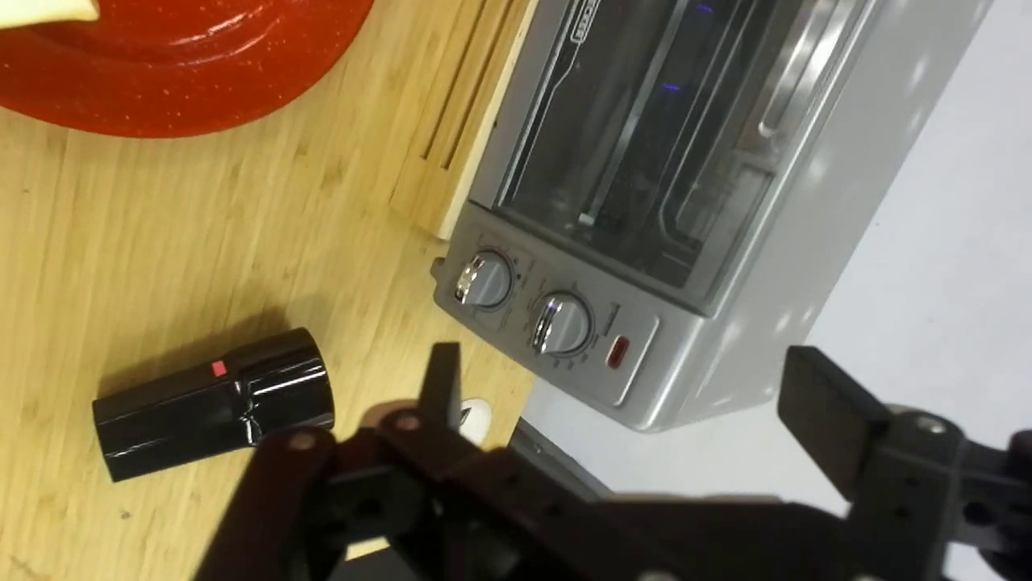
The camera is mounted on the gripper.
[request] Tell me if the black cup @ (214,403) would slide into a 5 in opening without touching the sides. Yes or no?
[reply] yes
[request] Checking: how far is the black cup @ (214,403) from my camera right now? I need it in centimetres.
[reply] approximately 37.7 cm
